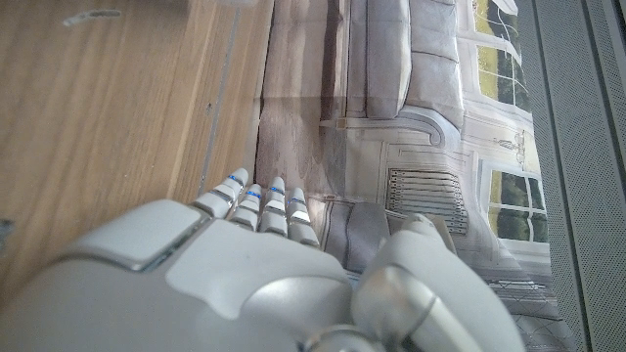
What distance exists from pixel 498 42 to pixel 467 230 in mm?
545

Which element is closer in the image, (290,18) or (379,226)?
(379,226)

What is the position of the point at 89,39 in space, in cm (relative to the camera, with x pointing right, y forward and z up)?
(-11.4, 10.9, 6.7)

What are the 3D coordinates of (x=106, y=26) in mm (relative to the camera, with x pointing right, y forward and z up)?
(-113, 118, 78)

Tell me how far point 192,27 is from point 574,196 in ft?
5.435

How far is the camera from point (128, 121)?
14.4cm

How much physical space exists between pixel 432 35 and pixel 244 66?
0.533 m

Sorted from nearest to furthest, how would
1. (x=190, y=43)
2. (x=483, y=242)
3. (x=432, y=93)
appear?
(x=190, y=43)
(x=483, y=242)
(x=432, y=93)

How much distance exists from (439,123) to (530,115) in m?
0.360

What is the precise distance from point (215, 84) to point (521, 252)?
797mm

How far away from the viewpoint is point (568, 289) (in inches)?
41.14

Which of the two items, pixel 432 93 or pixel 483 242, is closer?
pixel 483 242

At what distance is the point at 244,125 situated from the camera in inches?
20.16

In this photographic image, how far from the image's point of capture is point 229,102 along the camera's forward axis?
37.0 cm

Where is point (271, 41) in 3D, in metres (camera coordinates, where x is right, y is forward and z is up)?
(-0.131, 0.643, 0.388)

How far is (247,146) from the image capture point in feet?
1.846

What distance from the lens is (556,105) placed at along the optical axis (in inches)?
45.42

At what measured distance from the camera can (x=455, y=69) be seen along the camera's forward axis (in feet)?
1.961

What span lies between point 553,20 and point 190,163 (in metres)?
1.941

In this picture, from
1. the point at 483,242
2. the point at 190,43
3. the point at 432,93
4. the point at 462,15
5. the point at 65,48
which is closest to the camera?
the point at 65,48

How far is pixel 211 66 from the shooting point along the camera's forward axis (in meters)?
0.274

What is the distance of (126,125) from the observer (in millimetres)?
143
